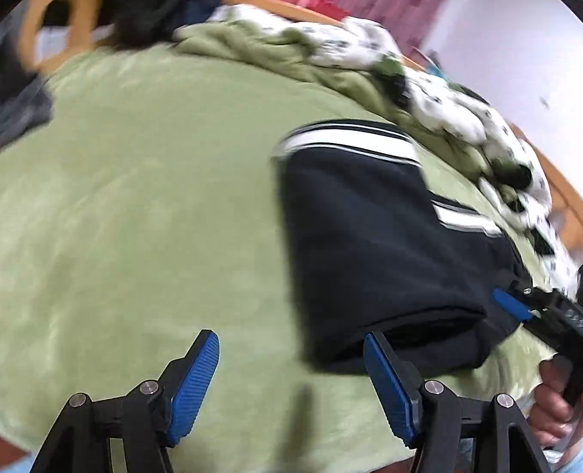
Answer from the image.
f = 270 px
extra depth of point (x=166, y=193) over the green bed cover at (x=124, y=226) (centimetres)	4
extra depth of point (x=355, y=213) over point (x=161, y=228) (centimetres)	3
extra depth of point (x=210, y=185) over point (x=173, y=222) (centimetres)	5
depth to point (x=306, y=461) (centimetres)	12
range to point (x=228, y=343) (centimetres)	16
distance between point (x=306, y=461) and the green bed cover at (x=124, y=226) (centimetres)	22
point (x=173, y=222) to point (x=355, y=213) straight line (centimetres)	15
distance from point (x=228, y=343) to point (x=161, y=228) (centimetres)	11
